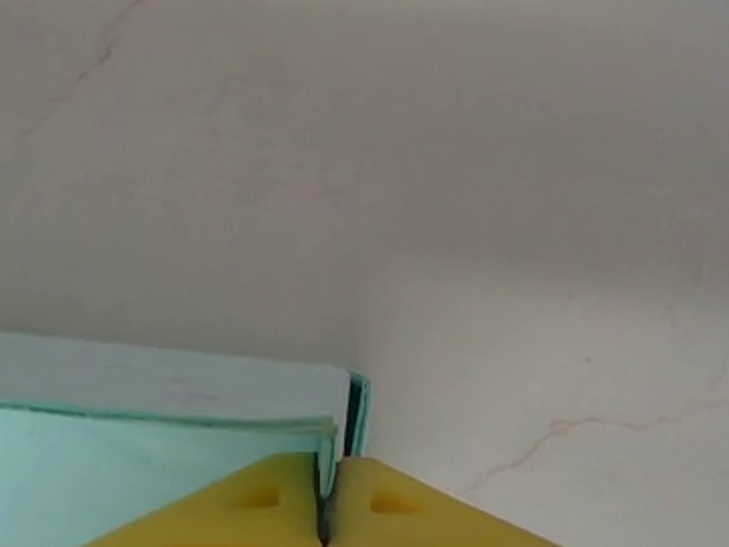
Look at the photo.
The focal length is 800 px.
[INFO] camera-to-spot at pixel x=353, y=507 distance (cm): 8.0
[INFO] direct distance the spot at pixel x=266, y=296–the spot at pixel x=705, y=464 (cm): 12.3
[INFO] line length the spot at pixel x=120, y=19 to the spot at pixel x=300, y=321 (cm): 10.3
